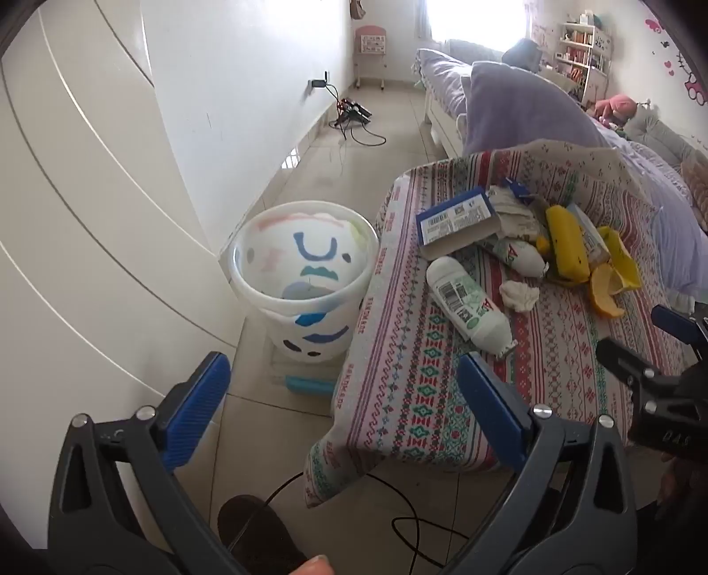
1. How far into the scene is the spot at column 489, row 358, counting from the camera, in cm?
21.7 centimeters
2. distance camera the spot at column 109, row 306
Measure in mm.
212 millimeters
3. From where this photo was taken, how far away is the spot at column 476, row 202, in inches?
10.2 inches
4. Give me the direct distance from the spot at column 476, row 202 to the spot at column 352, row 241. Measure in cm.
18.8 centimeters
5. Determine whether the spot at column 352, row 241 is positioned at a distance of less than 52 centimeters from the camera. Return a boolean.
true
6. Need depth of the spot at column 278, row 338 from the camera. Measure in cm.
37.1 centimeters
